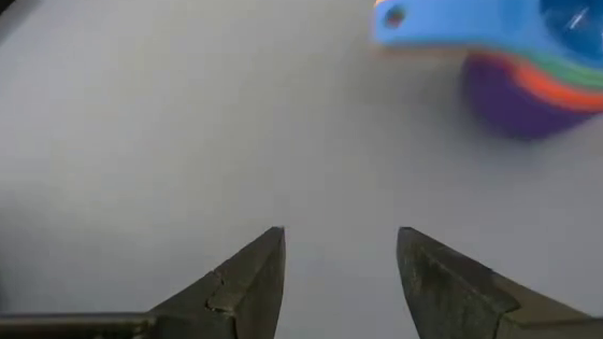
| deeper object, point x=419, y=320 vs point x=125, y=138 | Point x=125, y=138. |
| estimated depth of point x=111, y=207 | 21 centimetres. |
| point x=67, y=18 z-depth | 25 centimetres. |
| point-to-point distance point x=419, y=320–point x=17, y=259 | 23 centimetres. |
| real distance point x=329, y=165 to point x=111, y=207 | 14 centimetres. |
